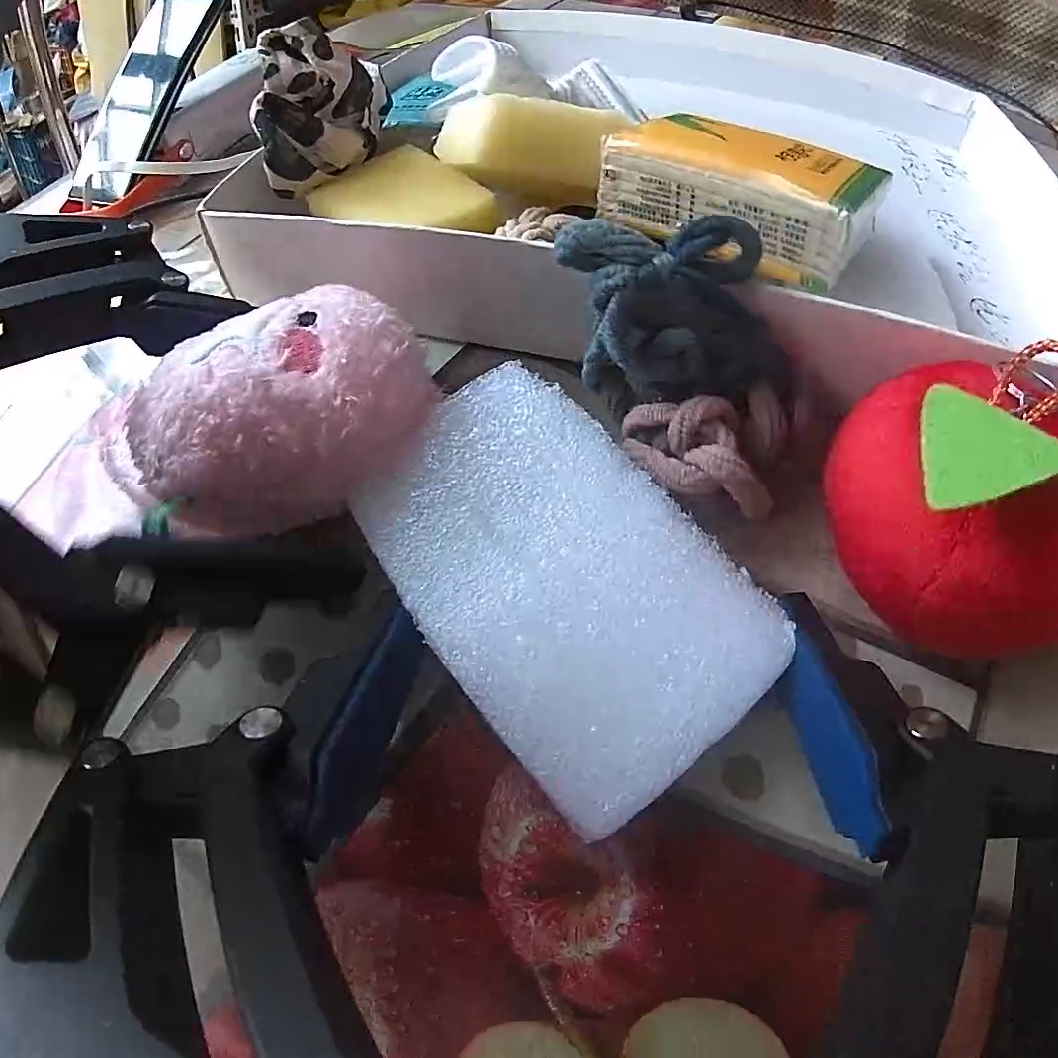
Input: Test: the white foam block width greater than 90 millimetres?
Output: no
Input: The white foam block located at column 572, row 582 is how far from the red plush apple located at column 967, row 504?
Output: 67 millimetres
Input: camera to the white foam block distance pls
Output: 105 millimetres
Input: What distance separates the tissue pack from the camera?
Output: 140 millimetres
